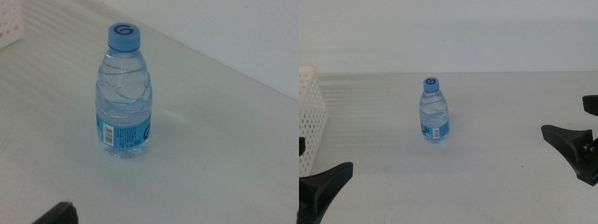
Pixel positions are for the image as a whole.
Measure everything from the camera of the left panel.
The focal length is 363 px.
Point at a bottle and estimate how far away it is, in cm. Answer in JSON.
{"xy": [125, 93], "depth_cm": 38.1}
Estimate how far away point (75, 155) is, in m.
0.453
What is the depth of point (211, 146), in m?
0.492
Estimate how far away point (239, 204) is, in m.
0.430
